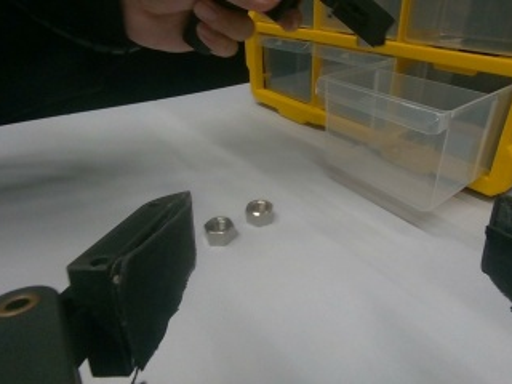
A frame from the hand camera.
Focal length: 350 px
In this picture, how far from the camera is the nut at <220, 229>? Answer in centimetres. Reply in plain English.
From the lens, the nut at <220, 229> is about 26.6 centimetres away.
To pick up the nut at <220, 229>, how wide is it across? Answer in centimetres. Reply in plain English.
The real-world width of the nut at <220, 229> is close to 2.1 centimetres.
